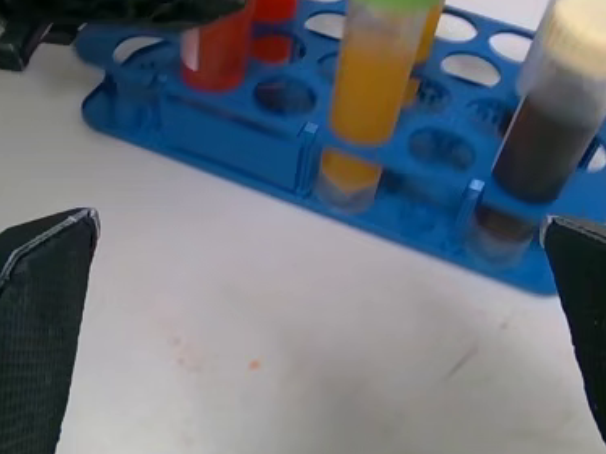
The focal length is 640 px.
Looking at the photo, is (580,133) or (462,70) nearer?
(580,133)

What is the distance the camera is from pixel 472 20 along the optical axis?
333 mm

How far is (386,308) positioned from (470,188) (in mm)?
59

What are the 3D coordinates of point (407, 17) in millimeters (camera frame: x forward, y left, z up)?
(213, -35, 70)

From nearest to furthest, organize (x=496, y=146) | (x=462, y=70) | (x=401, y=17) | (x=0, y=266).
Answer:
1. (x=0, y=266)
2. (x=401, y=17)
3. (x=496, y=146)
4. (x=462, y=70)

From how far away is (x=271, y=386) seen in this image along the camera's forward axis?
0.234 meters

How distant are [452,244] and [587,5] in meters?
0.107

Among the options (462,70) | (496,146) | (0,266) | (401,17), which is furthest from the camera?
(462,70)

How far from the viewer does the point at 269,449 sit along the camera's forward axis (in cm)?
21.9

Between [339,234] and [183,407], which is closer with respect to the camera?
[183,407]

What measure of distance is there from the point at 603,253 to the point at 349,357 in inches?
6.55

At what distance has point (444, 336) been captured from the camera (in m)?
0.257

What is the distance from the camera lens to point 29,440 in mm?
72

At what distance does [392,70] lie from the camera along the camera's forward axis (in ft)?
0.757

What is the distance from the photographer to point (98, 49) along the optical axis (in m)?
0.274

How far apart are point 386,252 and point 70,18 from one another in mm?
160

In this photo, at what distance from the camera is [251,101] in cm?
26.5

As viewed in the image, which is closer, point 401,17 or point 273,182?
point 401,17

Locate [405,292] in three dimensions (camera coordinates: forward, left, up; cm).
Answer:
(27.0, -4.2, -2.7)

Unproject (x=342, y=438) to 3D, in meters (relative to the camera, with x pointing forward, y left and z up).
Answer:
(0.225, -0.013, -0.073)

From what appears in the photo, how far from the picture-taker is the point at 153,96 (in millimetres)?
279

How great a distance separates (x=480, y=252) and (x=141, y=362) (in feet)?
0.469
